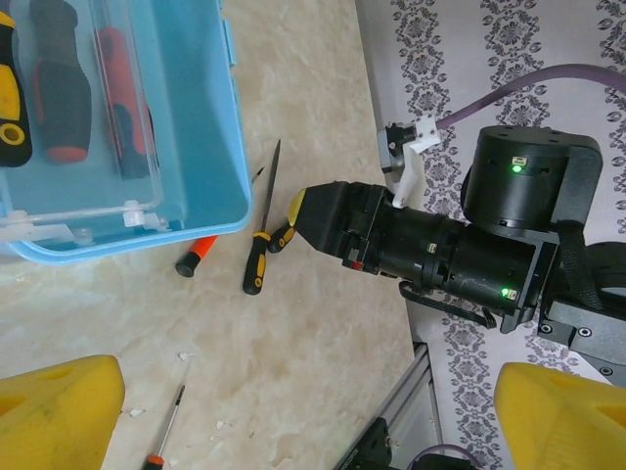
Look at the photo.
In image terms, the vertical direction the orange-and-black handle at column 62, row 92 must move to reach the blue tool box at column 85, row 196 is down.
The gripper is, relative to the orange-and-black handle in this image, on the right.
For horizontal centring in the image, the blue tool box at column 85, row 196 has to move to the right.
